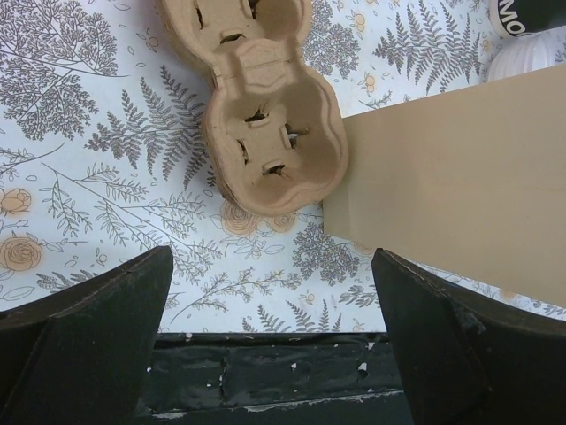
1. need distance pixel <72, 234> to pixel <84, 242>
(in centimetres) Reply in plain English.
In the real scene, pixel <72, 234> and pixel <84, 242> are separated by 1 cm, point to point.
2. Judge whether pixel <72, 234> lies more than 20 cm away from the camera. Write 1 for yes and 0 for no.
1
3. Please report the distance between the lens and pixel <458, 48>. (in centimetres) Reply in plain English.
The depth of pixel <458, 48> is 40 cm.
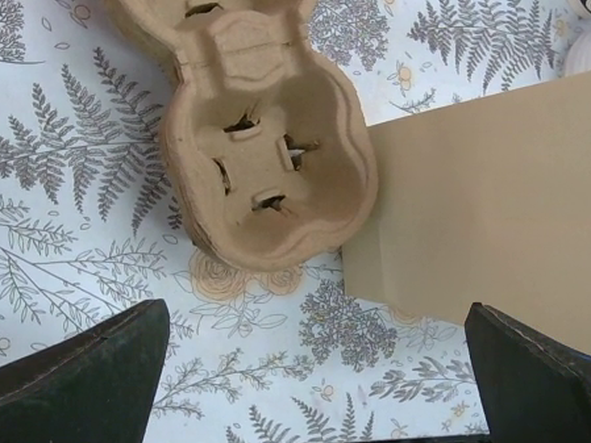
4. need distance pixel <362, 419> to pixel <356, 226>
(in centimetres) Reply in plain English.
In the real scene, pixel <362, 419> and pixel <356, 226> are separated by 17 cm, point to point.
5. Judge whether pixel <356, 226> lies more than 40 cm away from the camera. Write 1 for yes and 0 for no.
0
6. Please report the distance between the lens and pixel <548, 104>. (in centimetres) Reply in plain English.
The depth of pixel <548, 104> is 20 cm.
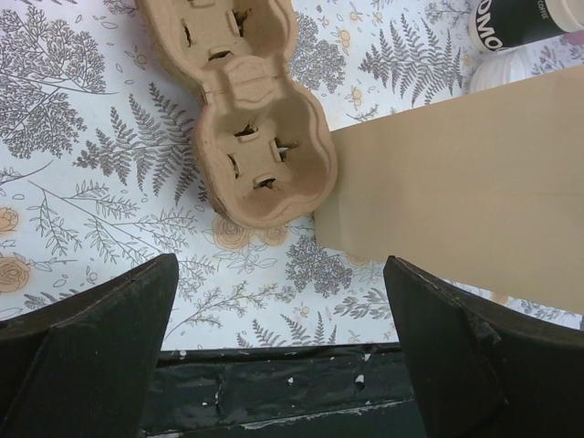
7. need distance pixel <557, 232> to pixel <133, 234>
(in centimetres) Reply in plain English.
In the real scene, pixel <557, 232> and pixel <133, 234> are separated by 28 cm, point to point.
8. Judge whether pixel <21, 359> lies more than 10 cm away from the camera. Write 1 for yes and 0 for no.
0
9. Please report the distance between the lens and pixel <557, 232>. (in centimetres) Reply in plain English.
The depth of pixel <557, 232> is 17 cm.
